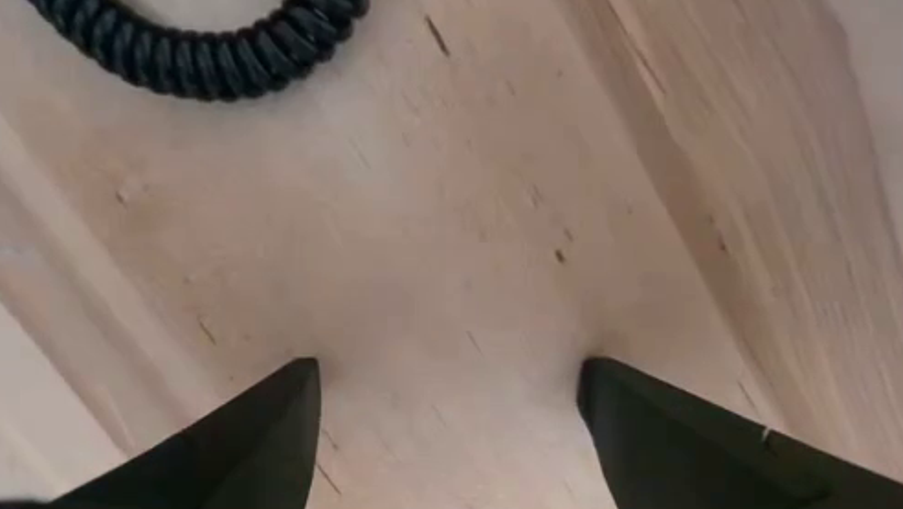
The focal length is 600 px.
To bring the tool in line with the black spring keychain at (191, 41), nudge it left.
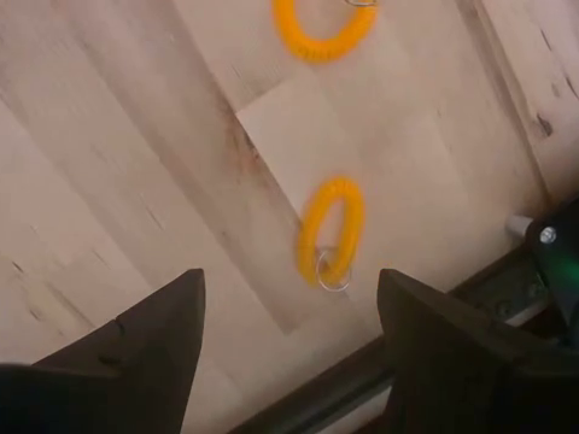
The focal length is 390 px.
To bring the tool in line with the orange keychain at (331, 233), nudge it right.
